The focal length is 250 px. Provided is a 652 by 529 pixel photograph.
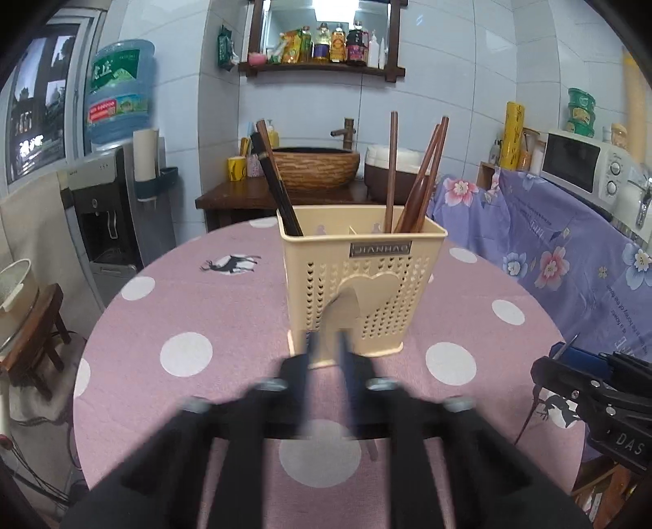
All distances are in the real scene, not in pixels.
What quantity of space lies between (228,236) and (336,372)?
1.309 feet

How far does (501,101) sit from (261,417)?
1.604 m

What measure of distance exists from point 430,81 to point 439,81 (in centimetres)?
4.8

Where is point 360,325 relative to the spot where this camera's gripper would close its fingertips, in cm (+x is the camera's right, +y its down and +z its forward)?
(3.3, 1.7, 10.9)

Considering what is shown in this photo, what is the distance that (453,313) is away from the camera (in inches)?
13.59

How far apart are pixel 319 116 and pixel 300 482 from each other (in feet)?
4.160

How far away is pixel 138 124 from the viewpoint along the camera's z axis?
1.874 feet

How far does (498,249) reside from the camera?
2.547 feet

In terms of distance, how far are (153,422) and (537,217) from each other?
3.854ft

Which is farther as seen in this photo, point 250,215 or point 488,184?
point 488,184

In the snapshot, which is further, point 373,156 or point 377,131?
point 377,131

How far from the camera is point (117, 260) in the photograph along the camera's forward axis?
27.28 inches

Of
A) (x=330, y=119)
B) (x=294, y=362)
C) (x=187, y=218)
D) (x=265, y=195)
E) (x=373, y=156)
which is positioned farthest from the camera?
(x=330, y=119)

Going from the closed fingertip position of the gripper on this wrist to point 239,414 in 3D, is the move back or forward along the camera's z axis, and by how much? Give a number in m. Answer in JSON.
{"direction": "back", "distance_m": 0.068}

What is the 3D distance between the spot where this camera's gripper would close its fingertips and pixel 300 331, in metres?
0.101

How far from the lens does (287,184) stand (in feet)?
2.686

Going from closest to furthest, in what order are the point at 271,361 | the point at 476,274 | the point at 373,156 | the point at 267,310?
the point at 271,361, the point at 267,310, the point at 476,274, the point at 373,156

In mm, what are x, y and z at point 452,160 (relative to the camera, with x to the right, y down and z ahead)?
(665, -592, 1102)

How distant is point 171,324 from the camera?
28.9 cm

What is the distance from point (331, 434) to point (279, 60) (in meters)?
1.263

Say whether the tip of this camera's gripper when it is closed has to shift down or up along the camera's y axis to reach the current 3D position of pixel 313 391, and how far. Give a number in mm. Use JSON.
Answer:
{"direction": "down", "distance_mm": 86}

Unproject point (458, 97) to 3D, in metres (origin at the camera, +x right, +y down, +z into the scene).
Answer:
(0.673, -0.897, 0.906)

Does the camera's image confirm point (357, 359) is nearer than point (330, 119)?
Yes

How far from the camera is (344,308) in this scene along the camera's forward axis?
0.220 metres

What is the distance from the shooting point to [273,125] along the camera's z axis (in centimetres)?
104.6

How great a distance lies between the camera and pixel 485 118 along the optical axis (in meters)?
0.943

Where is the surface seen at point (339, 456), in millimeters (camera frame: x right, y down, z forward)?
(11, 160, 175)
